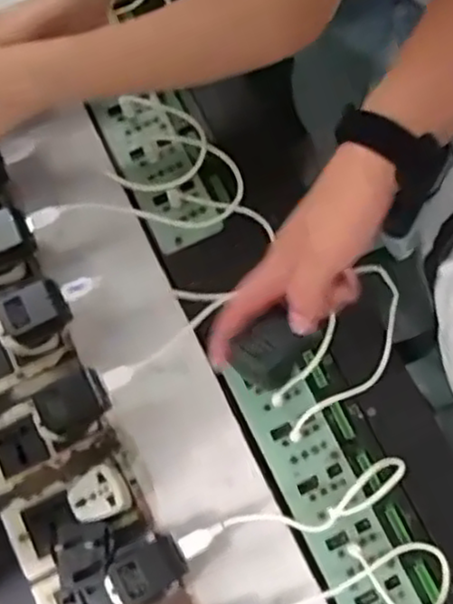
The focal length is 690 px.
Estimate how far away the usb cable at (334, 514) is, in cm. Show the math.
Edges: (185, 557), (405, 473)
True size ≈ 18.2 cm
Size in the image = sqrt((405 - 185)^2 + (557 - 473)^2) = 235 px
Distance = focal length * true size / size in the image = 690 * 18.2 / 235 = 53.4 cm
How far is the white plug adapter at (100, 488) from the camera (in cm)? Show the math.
Edges: (71, 510), (128, 484)
True size ≈ 5.0 cm
Size in the image = sqrt((128 - 71)^2 + (510 - 484)^2) = 63 px
Distance = focal length * true size / size in the image = 690 * 5.0 / 63 = 54.8 cm
